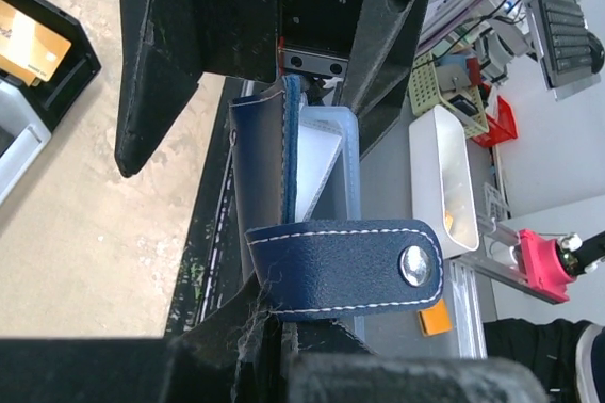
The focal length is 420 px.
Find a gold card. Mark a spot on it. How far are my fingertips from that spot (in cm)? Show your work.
Where the fingertips would meet: at (284, 269), depth ≈ 14.8 cm
Gold card: at (5, 30), depth ≈ 45.2 cm
Ahead = object depth - fingertip depth = 45.2 - 14.8 = 30.4 cm
Right of the fingertips ≈ -32.6 cm
Down from the fingertips ≈ -21.2 cm
Distance = sqrt(ahead^2 + right^2 + down^2) = sqrt(30.4^2 + (-32.6)^2 + (-21.2)^2) = 49.4 cm
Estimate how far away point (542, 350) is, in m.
1.024
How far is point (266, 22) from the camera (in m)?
0.183
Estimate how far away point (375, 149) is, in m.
0.852
